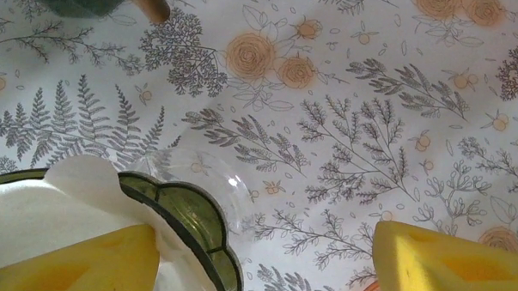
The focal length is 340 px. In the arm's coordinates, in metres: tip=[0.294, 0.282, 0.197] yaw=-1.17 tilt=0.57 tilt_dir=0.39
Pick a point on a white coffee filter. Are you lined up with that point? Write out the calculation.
White coffee filter: at (36, 215)
Where the gripper would land: (262, 184)
Offset right in the image ≈ -0.064 m
Offset up in the image ≈ 0.008 m (measured parallel to the ground, though from here the point appears below the landing spot)
Image right, in the arm's axes = (cos(yaw), sin(yaw)) = (cos(-1.17), sin(-1.17)) = (0.390, -0.921)
Image up, in the arm's axes = (-sin(yaw), cos(yaw)) = (0.921, 0.390)
Move = offset right · image right + offset up · image up = -0.064 · (0.390, -0.921) + 0.008 · (0.921, 0.390) = (-0.018, 0.062) m
New position = tip + move = (0.294, 0.282) + (-0.018, 0.062) = (0.276, 0.344) m
Distance to move = √((-0.018)² + 0.062²) = 0.065 m
Lined up (within 0.02 m)? 0.065 ≥ 0.02, so no
